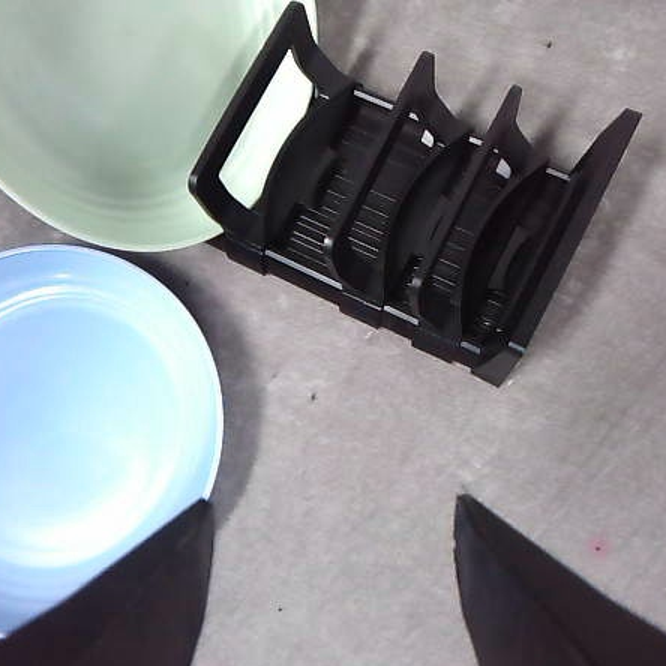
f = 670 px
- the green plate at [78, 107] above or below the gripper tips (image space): above
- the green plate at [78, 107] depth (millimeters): 317
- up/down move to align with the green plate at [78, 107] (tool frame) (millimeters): up 67
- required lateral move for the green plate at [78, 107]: left
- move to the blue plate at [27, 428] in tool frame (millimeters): left 164; down 96; forward 224
